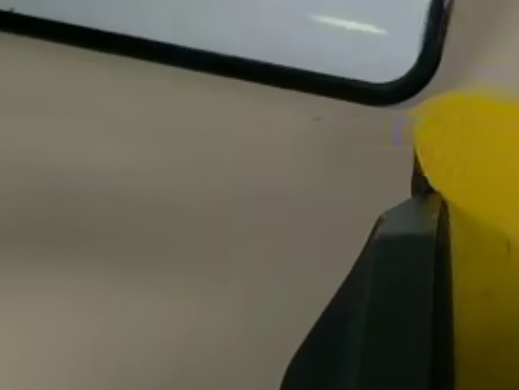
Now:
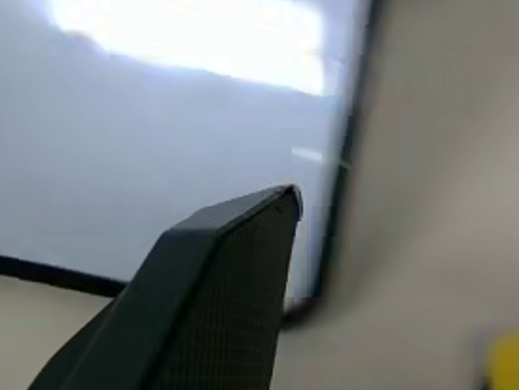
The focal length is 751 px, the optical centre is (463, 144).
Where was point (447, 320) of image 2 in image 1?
out of view
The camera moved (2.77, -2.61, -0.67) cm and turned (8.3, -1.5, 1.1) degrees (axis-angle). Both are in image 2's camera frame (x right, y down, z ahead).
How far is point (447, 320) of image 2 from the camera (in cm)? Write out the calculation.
Match in image 1: out of view, so can't triangulate
Depth ≈ 18.2 cm
